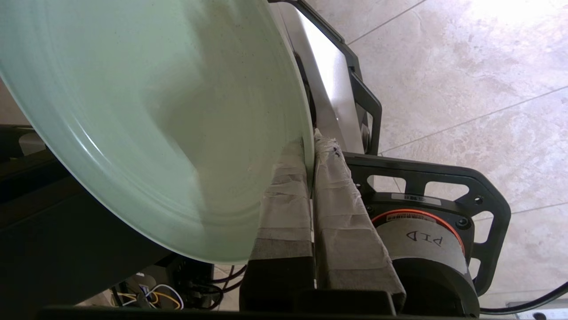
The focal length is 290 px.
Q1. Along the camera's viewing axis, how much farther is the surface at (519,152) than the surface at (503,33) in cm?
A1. 11.5

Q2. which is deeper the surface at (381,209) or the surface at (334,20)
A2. surface at (334,20)

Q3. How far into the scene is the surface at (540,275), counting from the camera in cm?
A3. 93.1

